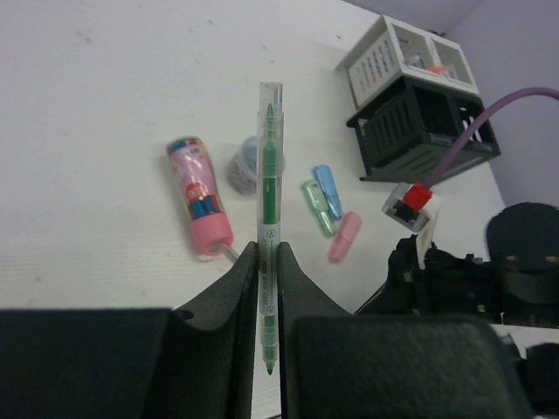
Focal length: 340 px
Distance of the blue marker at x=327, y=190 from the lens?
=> 0.491 meters
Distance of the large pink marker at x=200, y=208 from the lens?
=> 0.367 meters
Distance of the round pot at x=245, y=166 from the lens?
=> 0.397 meters
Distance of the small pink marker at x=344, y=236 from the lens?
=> 0.479 meters
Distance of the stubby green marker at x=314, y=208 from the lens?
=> 0.475 meters
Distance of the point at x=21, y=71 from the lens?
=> 0.360 meters
